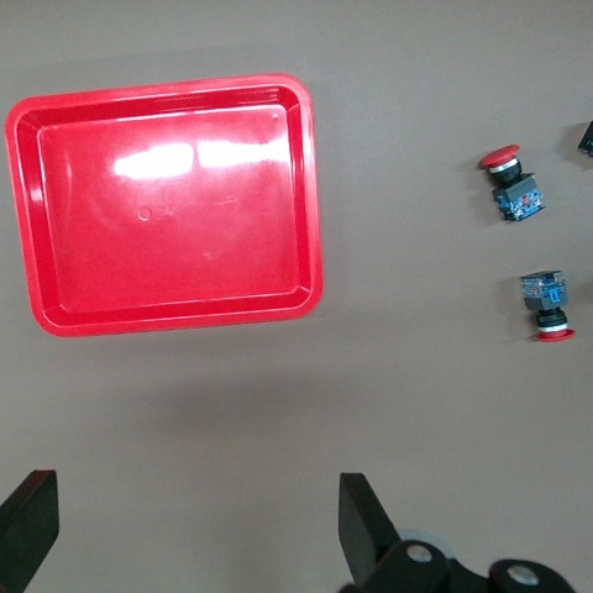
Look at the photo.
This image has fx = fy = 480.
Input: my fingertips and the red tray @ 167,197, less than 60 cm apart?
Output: Yes
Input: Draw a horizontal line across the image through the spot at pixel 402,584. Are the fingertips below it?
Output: No
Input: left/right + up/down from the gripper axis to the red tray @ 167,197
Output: 6.2 cm to the left, then 14.8 cm up
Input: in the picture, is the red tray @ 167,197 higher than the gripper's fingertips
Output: Yes
